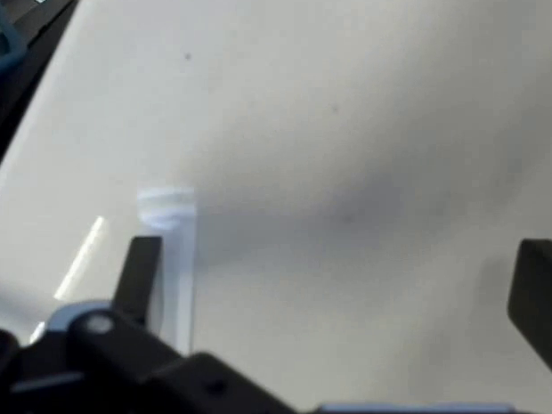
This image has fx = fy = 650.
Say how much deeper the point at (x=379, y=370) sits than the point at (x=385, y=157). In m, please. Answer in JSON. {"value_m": 0.028}
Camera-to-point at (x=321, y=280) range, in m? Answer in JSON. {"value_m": 0.186}
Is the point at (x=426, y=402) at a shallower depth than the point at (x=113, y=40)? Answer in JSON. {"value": false}
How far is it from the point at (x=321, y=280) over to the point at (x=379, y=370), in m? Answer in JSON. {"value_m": 0.038}
